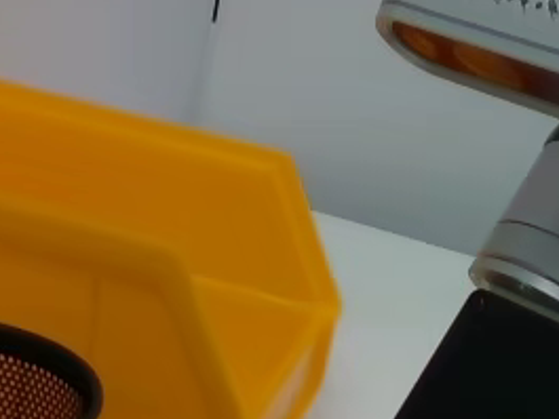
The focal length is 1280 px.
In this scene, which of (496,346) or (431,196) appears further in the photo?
(431,196)

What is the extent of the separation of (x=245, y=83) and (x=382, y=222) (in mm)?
139

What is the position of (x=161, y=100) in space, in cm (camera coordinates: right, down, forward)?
(-7.8, -7.3, 87.4)

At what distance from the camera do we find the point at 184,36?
34.61 inches

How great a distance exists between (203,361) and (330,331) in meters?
0.13

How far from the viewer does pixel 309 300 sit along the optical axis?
0.54 metres

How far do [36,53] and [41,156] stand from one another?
0.539 feet

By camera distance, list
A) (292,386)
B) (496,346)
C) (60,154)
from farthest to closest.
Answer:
(60,154) > (292,386) > (496,346)

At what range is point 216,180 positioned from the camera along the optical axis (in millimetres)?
536

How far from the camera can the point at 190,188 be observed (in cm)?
53.9

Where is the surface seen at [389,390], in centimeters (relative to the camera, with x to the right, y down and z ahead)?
(5.3, 8.8, 62.1)

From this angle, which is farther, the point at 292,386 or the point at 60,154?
the point at 60,154

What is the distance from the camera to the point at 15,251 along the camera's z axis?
1.381 feet

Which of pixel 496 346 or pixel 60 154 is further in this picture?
pixel 60 154

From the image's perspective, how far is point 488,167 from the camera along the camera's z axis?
35.41 inches

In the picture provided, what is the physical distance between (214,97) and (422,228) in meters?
0.18

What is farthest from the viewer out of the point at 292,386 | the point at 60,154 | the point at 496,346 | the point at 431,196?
the point at 431,196

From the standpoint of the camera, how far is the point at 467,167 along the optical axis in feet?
2.96

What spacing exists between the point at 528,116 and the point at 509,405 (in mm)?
611

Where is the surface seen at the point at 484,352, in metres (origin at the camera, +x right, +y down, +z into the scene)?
(0.048, 0.034, 0.301)

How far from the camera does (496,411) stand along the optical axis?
0.29 meters

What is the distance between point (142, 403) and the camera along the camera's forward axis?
1.402 feet

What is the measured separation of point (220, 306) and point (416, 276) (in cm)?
26.4
